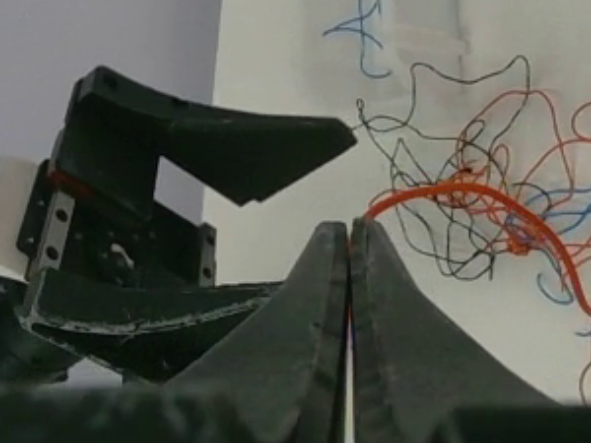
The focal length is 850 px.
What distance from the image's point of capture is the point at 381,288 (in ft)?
0.350

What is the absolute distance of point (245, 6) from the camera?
87.9 centimetres

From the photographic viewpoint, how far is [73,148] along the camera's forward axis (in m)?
0.372

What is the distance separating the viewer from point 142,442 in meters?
0.033

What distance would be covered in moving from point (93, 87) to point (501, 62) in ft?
1.054

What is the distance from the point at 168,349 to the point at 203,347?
13 mm

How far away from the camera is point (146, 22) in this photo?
92.3 centimetres

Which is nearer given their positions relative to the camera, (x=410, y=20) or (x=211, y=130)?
(x=211, y=130)

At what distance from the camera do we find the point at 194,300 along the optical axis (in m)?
0.326

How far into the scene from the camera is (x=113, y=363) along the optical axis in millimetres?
327

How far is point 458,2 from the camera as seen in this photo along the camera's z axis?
625mm

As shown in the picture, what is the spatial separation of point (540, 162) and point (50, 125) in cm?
52.6

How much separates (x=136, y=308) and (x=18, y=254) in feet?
0.193

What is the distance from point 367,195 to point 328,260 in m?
0.598

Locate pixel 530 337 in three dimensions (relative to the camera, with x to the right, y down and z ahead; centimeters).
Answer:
(16.0, 7.8, 57.6)

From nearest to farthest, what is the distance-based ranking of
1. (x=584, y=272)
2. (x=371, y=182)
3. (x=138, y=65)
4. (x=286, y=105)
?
1. (x=584, y=272)
2. (x=371, y=182)
3. (x=286, y=105)
4. (x=138, y=65)

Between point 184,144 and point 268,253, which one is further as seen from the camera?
point 268,253

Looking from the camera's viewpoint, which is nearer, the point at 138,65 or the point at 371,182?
the point at 371,182

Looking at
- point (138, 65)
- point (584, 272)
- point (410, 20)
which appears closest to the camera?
point (584, 272)

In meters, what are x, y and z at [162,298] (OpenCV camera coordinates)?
(-0.049, 0.028, 0.325)

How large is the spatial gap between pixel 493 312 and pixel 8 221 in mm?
366

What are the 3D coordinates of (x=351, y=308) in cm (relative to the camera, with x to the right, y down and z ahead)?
(0.7, 1.0, 10.5)

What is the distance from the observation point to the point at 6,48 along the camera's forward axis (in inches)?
33.49
